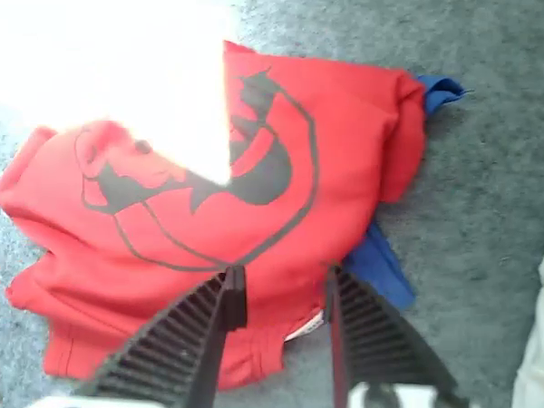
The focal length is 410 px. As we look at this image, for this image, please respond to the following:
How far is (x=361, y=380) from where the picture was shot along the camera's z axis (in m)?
0.082

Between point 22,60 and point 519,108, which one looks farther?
point 22,60

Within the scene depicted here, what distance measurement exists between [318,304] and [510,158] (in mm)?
141

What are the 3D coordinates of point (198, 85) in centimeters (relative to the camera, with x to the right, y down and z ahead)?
(-4.0, -6.4, 22.3)

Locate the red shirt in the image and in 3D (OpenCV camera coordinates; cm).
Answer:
(160, 234), at (-5.6, 1.5, 20.6)

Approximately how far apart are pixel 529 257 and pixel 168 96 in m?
0.226

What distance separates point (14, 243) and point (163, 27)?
0.586 feet

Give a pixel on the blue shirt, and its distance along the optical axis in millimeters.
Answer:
(377, 267), 245 millimeters

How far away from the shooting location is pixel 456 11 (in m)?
0.244

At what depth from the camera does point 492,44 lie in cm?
24.1

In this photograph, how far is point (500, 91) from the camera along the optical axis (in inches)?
9.48

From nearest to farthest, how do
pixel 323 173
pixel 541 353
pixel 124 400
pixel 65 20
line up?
pixel 124 400 → pixel 323 173 → pixel 541 353 → pixel 65 20

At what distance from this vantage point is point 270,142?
21.5cm

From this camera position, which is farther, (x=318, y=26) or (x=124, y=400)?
(x=318, y=26)

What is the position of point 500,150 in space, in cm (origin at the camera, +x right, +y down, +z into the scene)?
(13.3, -3.1, 24.2)

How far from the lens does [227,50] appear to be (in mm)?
230

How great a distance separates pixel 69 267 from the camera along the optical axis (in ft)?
0.730

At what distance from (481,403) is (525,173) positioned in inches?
5.46

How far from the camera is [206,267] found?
20.3 centimetres
